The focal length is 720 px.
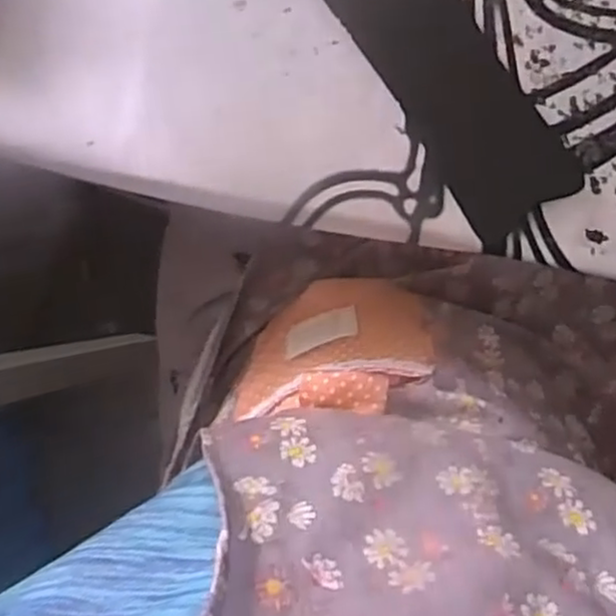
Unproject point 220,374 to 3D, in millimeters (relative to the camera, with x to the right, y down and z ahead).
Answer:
(-66, 50, 580)

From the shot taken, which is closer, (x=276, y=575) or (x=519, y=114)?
(x=276, y=575)

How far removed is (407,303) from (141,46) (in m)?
0.256

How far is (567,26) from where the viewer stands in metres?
0.395

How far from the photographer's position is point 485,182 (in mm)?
401

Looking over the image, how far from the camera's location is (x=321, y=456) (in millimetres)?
352

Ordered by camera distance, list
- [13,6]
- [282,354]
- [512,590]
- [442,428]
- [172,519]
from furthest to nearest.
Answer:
[282,354], [13,6], [442,428], [172,519], [512,590]

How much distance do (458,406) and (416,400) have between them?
25mm

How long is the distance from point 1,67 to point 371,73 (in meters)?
0.216

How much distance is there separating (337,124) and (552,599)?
266mm

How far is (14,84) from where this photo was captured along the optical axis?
0.431 m

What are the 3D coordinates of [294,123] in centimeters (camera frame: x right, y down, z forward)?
(-0.7, -10.7, 41.3)

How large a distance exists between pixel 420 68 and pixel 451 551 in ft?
0.853

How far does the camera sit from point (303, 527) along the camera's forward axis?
0.315 meters

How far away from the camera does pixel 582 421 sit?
537mm

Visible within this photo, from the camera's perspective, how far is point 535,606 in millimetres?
287

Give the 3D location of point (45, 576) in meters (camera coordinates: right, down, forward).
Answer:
(-0.100, 0.102, 0.306)

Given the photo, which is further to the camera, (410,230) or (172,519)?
(410,230)

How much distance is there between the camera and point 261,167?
41.8 cm

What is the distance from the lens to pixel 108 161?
42.0 centimetres

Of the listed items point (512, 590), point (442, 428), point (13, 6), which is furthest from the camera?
point (13, 6)

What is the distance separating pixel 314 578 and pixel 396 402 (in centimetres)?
15.2
